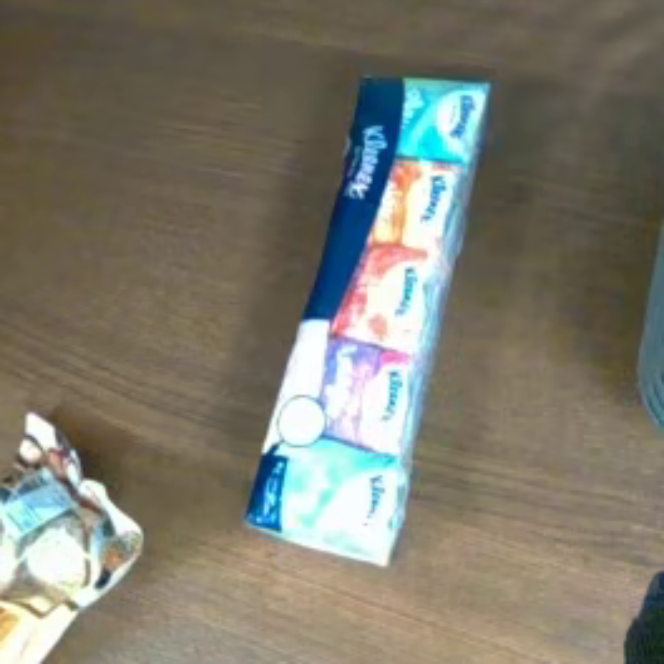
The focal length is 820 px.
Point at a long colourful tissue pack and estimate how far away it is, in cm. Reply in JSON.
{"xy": [330, 491], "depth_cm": 40.7}
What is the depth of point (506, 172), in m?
0.50
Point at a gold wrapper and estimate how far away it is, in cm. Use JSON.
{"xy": [51, 547], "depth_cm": 44.3}
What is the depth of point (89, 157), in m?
0.57
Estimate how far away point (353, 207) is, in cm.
44.9
